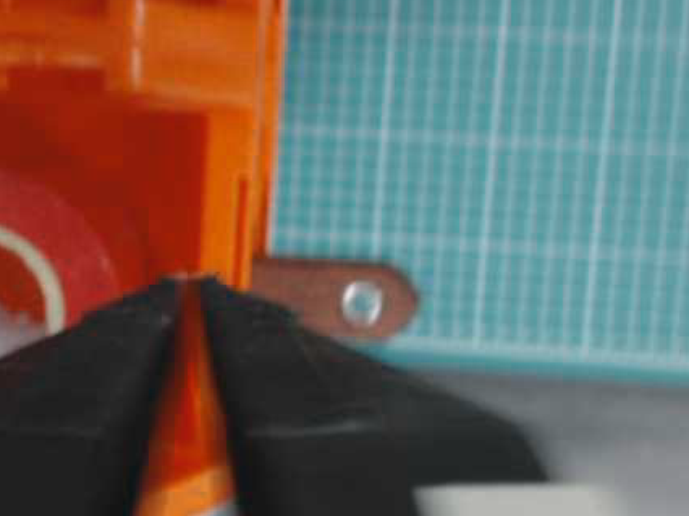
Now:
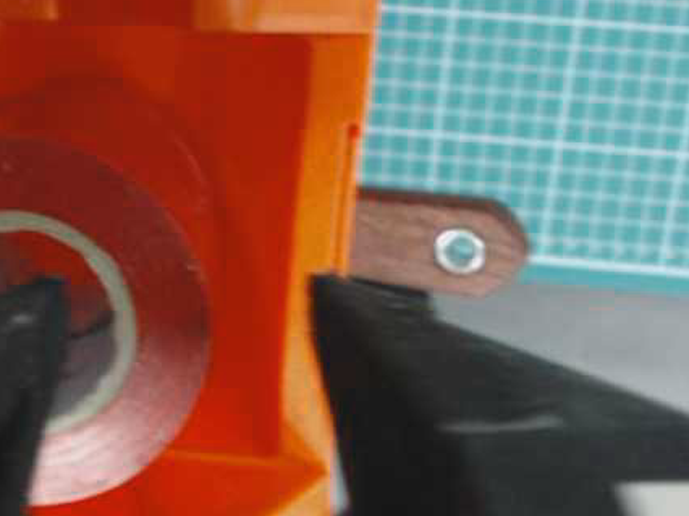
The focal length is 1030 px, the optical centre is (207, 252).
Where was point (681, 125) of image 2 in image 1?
[591, 228]
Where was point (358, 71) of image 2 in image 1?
[246, 140]
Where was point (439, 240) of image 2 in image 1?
[345, 295]
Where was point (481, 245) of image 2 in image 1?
[379, 299]
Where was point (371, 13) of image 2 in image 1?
[250, 91]
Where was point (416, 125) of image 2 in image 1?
[357, 232]
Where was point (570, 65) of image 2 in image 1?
[488, 178]
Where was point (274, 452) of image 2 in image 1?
[191, 450]
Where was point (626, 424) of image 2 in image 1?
on the gripper
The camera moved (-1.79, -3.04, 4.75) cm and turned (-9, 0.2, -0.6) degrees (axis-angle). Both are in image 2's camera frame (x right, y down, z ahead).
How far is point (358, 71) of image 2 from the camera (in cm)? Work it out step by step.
Same point in image 1: (246, 140)
Lens distortion: small
Corrected for the turn = (246, 140) rotated by (9, -0.2, 0.6) degrees = (246, -28)
Parallax in x = 246 - 358 = -112 px
Pixels from centre = 246 - 207 = 39 px
Depth = (focal length * move right - pixels from centre * move ahead) / parallax = (1030 * (-1.79) - 39 * 4.75) / (-112) = (-1843.7 - 185.25) / (-112) = -2028.95 / (-112) = 18.1 cm
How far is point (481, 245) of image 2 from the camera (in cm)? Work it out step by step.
Same point in image 1: (379, 299)
Lens distortion: small
Corrected for the turn = (379, 299) rotated by (9, -0.2, 0.6) degrees = (377, 139)
Parallax in y = 139 - 245 = -106 px
Pixels from centre = 139 - 252 = -113 px
Depth = (focal length * move down - pixels from centre * move ahead) / parallax = (1030 * (-3.04) - (-113) * 4.75) / (-106) = (-3131.2 - (-536.75)) / (-106) = -2594.45 / (-106) = 24.5 cm
